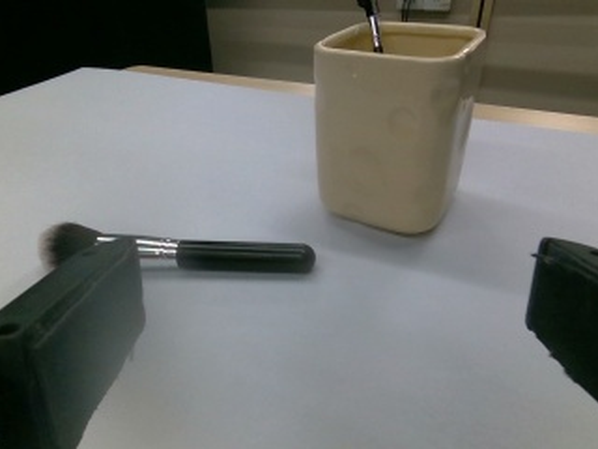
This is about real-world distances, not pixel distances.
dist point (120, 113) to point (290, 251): 34.2 centimetres
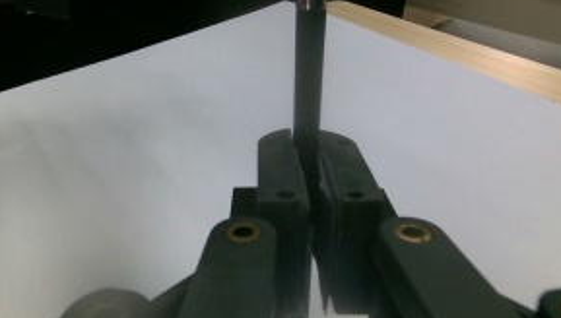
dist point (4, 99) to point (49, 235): 24.7 centimetres
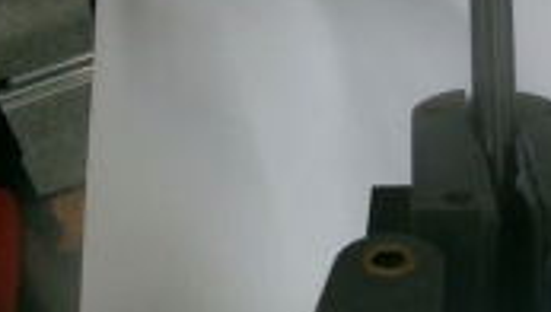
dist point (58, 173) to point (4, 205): 97.8 centimetres
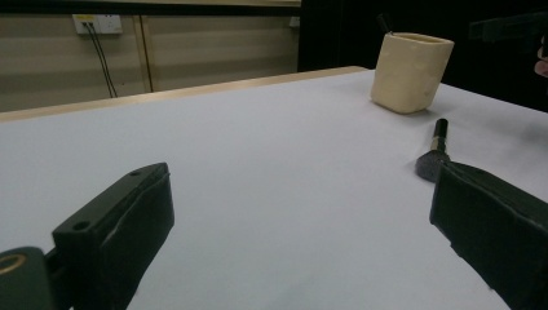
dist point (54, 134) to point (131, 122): 8.0 centimetres
